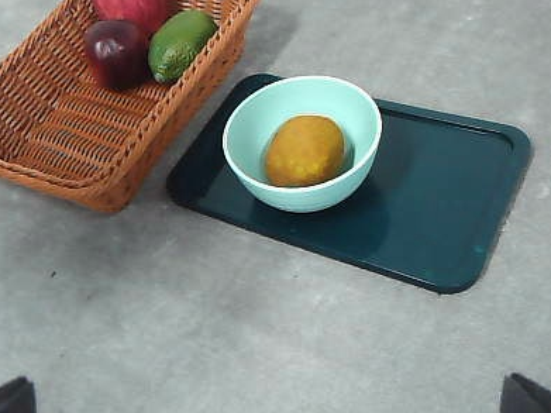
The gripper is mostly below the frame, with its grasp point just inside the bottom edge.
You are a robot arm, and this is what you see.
[request] How far must the jaws travel forward to reach the level of the flat black tray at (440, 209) (cm)? Answer in JSON.
[reply] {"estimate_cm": 35.1}
[request] Does the end effector have to travel left to line up with the golden oval fruit? Answer in JSON.
[reply] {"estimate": false}
[request] How far is the bowl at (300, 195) displaced sideways from the gripper fingers (cm)? Answer in JSON. Positive means right.
[reply] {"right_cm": 2.3}
[request] Side offset from my fingertips to the flat black tray (cm)? Answer in JSON. Use signs: + is right.
[reply] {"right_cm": 13.0}
[request] How far forward is the bowl, measured from the fingertips along where the gripper points (cm)? Answer in JSON.
[reply] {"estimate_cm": 32.2}
[request] Distance from the jaw tips to the golden oval fruit along the approach axis (cm)? Answer in JSON.
[reply] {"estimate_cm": 36.0}
